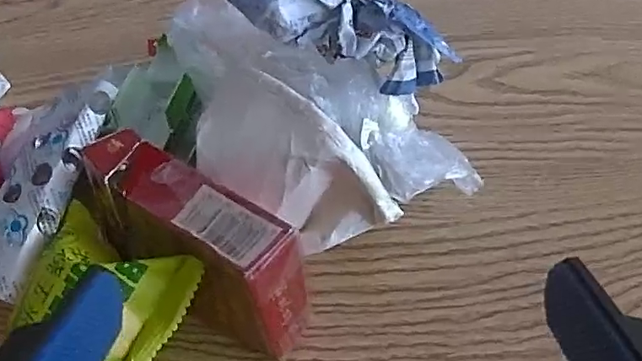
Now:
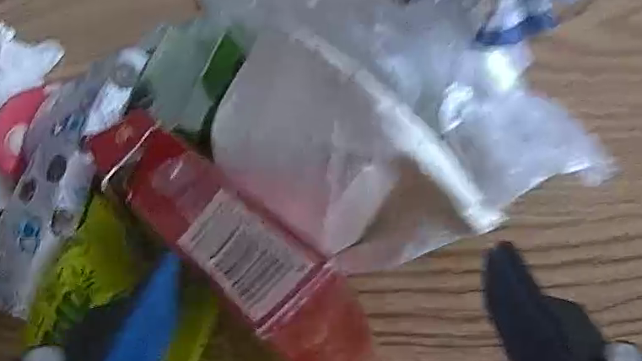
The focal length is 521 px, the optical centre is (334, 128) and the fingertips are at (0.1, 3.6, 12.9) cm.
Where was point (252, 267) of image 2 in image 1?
[235, 235]
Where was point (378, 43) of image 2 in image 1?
[313, 88]
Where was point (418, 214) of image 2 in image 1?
[341, 211]
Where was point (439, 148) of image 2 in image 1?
[364, 157]
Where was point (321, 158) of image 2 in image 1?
[281, 161]
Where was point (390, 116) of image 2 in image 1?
[331, 133]
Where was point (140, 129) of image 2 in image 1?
[128, 142]
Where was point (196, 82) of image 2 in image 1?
[154, 113]
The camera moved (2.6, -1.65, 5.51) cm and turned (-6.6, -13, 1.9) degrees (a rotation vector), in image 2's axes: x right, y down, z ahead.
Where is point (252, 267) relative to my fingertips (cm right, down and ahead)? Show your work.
In image 1: (235, 235)
Lens distortion: small
Corrected for the turn = (235, 235) rotated by (6.6, 13, -1.9) degrees = (358, 173)
Shift in x = 358 - 252 = 106 px
Pixels from centre = 358 - 334 = 24 px
Depth = (focal length * move right - pixels from centre * move ahead) / shift = (521 * 2.6 - 24 * 5.51) / 106 = (1354.6 - 132.24) / 106 = 1222.36 / 106 = 11.5 cm
Right of the camera: about -1.9 cm
Down from the camera: about 3.2 cm
From the fingertips = (right, down, depth) - fingertips = (-1.9, 3.2, 11.5) - (0.1, 3.6, 12.9) = (-2.0, -0.4, -1.4) cm
Between the fingers? yes
